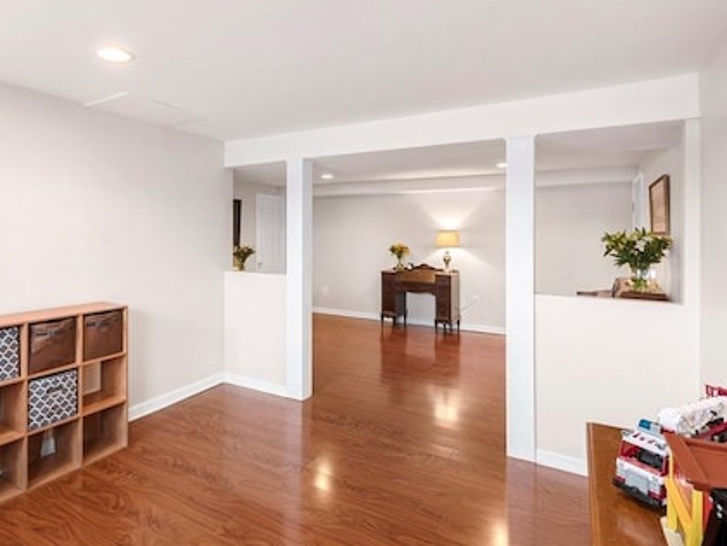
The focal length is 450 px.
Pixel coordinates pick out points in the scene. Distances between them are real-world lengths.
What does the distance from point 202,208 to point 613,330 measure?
313cm

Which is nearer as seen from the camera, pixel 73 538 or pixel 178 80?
pixel 73 538

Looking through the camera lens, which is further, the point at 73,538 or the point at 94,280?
the point at 94,280

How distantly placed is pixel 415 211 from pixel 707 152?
5.03 metres

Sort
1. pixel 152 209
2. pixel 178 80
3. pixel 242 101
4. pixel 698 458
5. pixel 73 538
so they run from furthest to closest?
pixel 152 209 → pixel 242 101 → pixel 178 80 → pixel 73 538 → pixel 698 458

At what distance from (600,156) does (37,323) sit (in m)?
4.70

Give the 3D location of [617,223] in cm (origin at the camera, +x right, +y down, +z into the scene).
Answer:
(306, -63, 618)

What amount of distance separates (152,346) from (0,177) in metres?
1.62

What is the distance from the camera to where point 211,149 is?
154 inches

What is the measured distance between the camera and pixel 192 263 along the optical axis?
12.3 feet

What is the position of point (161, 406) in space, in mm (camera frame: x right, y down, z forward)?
(-1641, 1075, 3467)

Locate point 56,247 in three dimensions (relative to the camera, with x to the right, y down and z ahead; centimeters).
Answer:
(-199, -16, 264)

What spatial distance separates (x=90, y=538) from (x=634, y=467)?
2.20 meters

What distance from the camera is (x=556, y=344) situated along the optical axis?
3036mm

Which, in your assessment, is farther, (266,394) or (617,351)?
(266,394)

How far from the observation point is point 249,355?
412 centimetres

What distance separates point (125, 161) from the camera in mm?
3086

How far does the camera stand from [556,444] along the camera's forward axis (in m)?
3.05

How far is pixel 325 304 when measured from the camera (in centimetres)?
822

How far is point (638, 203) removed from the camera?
213 inches

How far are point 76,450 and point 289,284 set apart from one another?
6.55 feet

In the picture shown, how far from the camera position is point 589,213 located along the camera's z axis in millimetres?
6315

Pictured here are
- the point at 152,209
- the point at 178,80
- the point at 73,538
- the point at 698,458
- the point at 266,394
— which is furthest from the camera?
the point at 266,394
